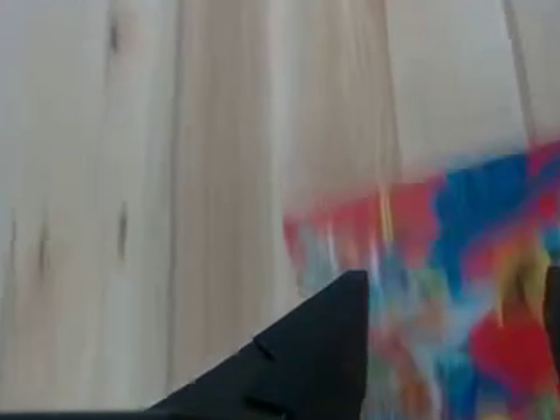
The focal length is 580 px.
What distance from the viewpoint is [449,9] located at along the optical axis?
20.3 centimetres

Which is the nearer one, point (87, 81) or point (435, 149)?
point (435, 149)

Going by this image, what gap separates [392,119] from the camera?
195 mm

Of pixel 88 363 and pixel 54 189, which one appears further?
pixel 54 189

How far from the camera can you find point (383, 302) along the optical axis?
0.585 ft

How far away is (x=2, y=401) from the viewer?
19.5cm

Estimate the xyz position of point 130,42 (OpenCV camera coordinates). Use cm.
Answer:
(-5.3, -6.1, 22.5)

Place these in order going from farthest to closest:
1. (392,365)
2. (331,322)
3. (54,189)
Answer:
(54,189) > (392,365) > (331,322)

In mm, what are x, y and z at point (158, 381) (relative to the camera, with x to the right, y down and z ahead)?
(-35, 51, 187)

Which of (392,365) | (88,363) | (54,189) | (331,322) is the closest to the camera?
(331,322)

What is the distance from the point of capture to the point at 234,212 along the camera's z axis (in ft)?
0.647

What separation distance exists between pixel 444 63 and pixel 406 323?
0.092 meters

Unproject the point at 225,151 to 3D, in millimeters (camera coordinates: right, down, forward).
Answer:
(-17, -20, 204)

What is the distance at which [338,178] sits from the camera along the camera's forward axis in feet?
0.634

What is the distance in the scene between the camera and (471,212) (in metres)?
0.180

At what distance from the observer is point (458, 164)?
0.186m

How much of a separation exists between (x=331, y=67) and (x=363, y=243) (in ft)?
0.214

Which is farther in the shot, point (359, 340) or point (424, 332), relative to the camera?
point (424, 332)

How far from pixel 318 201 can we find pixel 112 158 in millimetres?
73

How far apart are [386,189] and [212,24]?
9.1 centimetres

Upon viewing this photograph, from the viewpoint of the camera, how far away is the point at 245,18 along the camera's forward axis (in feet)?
0.717

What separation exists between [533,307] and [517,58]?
0.088m
